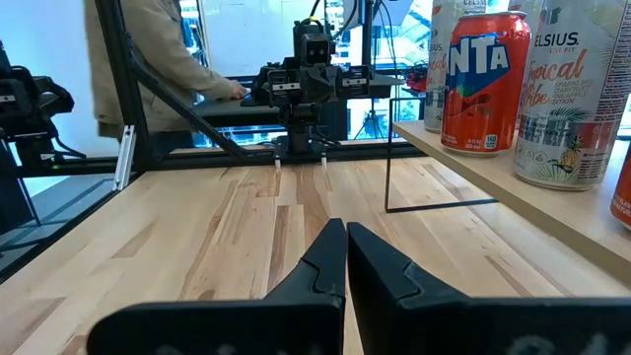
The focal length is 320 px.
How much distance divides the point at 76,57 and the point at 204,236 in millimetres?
2888

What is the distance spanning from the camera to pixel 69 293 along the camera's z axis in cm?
35.9

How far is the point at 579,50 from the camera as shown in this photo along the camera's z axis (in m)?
0.19

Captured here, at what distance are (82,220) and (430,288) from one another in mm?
625

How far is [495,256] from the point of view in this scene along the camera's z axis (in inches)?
15.62

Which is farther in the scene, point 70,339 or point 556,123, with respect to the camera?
point 70,339

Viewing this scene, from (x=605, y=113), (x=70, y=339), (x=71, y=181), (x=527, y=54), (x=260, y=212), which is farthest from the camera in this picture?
(x=71, y=181)

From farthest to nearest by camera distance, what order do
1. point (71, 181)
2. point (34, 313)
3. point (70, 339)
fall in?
point (71, 181) → point (34, 313) → point (70, 339)

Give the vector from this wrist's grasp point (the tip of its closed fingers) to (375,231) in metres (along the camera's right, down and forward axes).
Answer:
(0.068, 0.059, 0.355)

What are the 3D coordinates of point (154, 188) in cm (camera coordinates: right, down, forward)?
(-33.9, 2.3, 64.8)

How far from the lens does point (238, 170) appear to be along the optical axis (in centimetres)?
73.5

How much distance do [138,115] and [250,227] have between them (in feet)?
1.40

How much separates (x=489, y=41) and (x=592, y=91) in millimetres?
89

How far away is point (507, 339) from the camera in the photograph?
1.43 inches

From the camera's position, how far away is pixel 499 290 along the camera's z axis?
0.34 m

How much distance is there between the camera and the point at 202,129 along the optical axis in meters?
0.74

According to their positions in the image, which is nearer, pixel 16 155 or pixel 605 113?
pixel 605 113

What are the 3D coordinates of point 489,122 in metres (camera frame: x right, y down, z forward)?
(0.150, -0.049, 0.282)

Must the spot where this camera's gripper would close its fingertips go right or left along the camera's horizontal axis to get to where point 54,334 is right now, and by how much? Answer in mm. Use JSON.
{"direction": "left", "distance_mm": 266}

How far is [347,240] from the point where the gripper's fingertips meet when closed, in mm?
20

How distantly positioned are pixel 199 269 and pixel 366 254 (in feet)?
1.20

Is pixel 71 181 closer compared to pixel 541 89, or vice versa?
pixel 541 89

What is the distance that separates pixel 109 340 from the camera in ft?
0.12

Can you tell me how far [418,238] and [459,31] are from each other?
0.27m

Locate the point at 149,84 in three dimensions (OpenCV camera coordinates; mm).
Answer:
(-372, -202, 688)

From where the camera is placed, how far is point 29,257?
1.388 ft

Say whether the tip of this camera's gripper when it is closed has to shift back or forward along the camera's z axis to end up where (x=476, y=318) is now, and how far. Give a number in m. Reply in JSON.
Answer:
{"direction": "back", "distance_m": 0.074}
